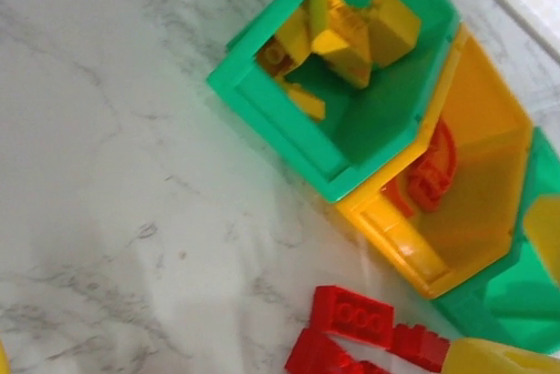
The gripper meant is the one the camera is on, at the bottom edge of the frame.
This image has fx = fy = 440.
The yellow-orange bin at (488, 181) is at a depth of 361 mm.
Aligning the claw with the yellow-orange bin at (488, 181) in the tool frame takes 219 mm right and 74 mm down.
